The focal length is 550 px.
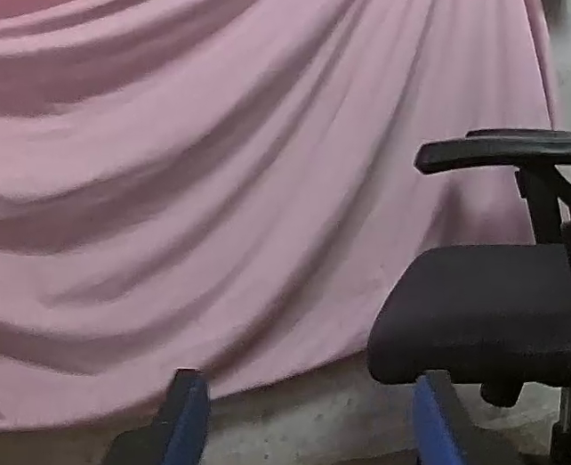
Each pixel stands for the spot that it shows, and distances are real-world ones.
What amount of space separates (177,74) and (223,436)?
773 mm

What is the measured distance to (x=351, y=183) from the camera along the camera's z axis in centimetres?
102.9

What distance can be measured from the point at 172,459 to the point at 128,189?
0.972 meters

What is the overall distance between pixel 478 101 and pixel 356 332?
0.526 metres

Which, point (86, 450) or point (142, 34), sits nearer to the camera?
point (142, 34)

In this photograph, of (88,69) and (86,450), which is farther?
(86,450)

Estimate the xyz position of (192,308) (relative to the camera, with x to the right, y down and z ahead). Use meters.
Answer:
(-0.180, 0.146, 1.042)

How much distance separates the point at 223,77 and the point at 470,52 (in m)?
0.494

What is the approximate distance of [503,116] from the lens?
102.8 cm

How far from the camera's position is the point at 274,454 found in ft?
3.828

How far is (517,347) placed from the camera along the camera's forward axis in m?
0.516

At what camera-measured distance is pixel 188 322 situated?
104.2 centimetres

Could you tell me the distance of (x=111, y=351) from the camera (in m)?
1.037

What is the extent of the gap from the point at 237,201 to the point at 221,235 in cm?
7.2

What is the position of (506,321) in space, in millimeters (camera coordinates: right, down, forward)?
(238, 95, 551)

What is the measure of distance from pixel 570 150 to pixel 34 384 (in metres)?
1.060

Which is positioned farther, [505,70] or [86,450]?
[86,450]

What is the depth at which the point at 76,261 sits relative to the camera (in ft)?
3.369

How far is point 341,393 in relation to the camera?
1.152 m

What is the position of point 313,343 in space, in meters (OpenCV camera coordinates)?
(0.055, 0.221, 1.076)

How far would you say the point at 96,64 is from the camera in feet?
3.278
